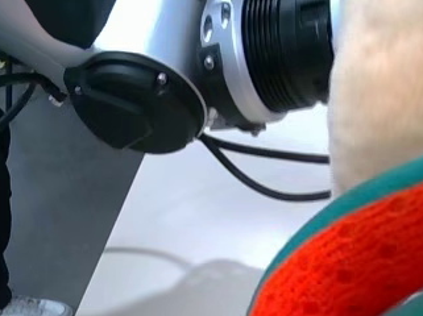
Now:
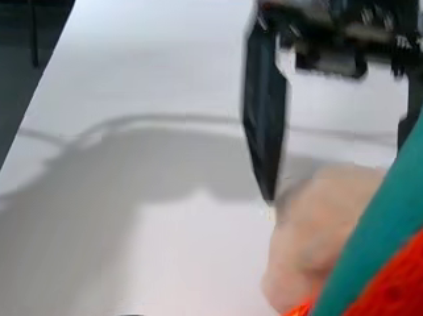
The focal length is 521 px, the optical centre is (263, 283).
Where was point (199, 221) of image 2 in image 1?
hidden
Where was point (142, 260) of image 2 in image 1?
out of view
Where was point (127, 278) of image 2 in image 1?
out of view
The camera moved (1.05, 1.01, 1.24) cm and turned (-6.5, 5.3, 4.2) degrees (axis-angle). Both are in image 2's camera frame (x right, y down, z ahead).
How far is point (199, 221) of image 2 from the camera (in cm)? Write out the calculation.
In image 1: hidden, so can't triangulate
Depth ≈ 35.5 cm
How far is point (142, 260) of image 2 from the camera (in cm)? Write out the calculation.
In image 1: out of view, so can't triangulate
Depth ≈ 33.1 cm
